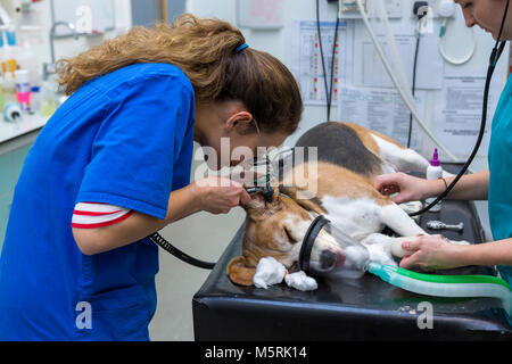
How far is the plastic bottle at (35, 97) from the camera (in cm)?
274.2
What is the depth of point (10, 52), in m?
2.666
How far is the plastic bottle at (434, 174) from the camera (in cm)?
192.3
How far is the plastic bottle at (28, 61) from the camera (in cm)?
275.0
